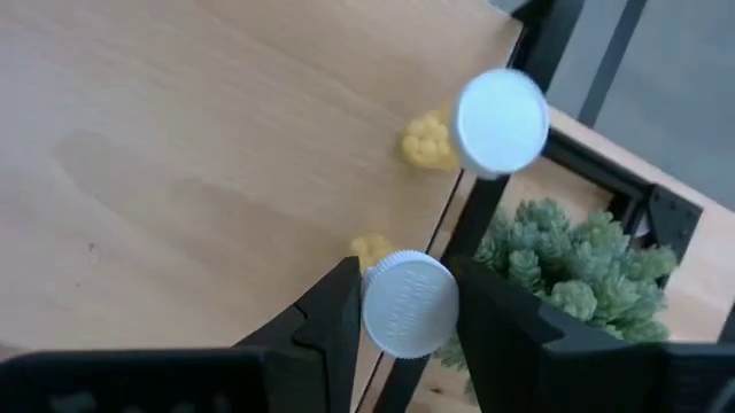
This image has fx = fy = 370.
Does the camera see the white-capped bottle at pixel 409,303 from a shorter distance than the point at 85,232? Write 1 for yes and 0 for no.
1

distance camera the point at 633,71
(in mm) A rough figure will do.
1314

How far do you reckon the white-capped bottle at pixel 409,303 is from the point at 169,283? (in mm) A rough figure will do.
96

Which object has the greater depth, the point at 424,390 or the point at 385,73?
point at 424,390

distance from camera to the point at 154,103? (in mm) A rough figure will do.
131

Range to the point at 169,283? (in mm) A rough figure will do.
137

